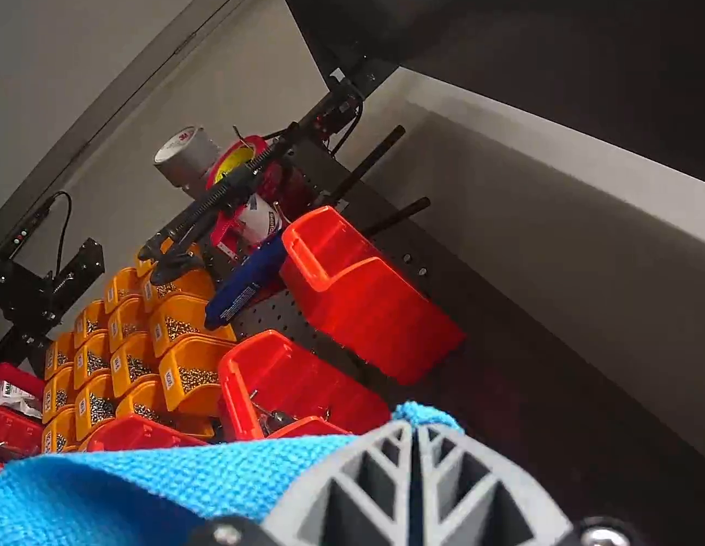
The estimated depth of the spot at 291,360 from the camera is 420 mm.
The camera is separated from the spot at 566,410 by 387 mm.
The z-distance from the camera to the spot at 619,456 is 344 mm.
Comparing the spot at 76,42 and the spot at 579,127, the more distant object is the spot at 76,42.
